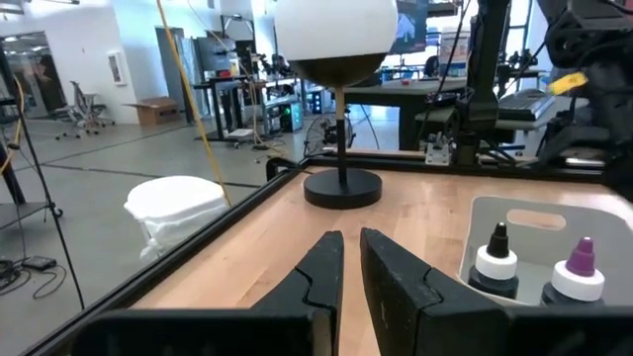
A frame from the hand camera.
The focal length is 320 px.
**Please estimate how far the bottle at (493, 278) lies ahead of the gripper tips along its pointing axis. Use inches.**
3.9 in

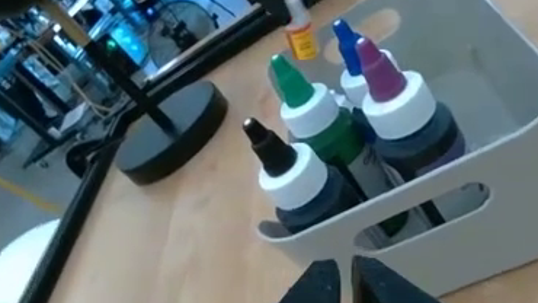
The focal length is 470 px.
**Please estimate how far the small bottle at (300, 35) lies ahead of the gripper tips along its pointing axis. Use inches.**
8.6 in

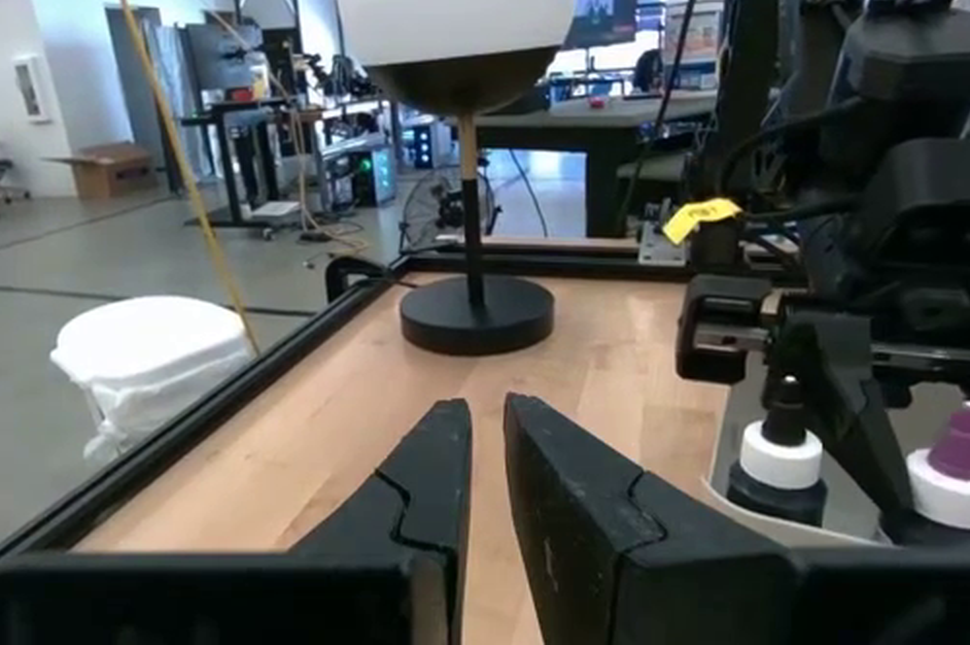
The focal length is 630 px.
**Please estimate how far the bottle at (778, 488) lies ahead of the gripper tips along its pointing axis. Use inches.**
5.1 in

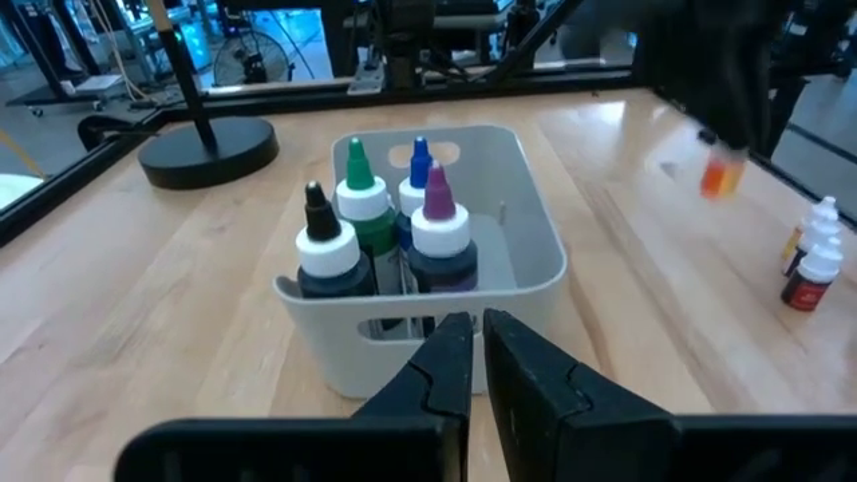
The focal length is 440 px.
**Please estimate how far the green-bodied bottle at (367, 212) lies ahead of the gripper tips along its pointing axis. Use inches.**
5.2 in

